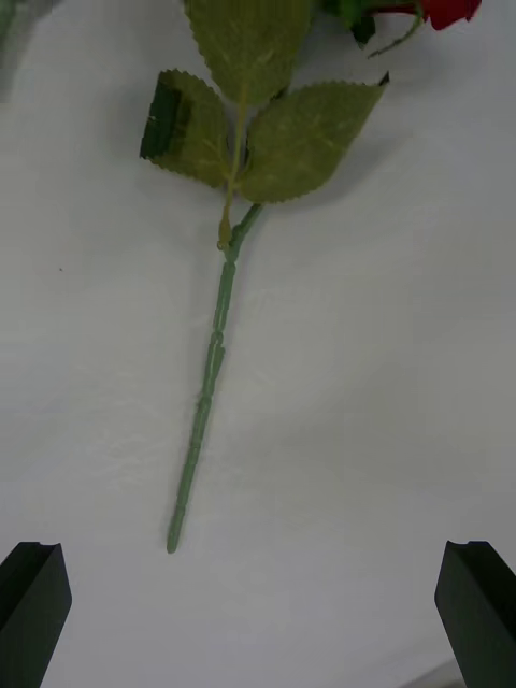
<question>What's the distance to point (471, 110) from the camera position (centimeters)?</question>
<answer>16.6 cm</answer>
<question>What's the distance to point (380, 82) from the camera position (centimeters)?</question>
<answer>15.6 cm</answer>
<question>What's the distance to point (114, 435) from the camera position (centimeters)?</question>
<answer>19.6 cm</answer>
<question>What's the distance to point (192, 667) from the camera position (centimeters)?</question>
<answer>26.8 cm</answer>
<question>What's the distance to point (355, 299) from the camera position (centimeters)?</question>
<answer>18.9 cm</answer>
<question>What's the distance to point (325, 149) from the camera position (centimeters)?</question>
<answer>13.7 cm</answer>
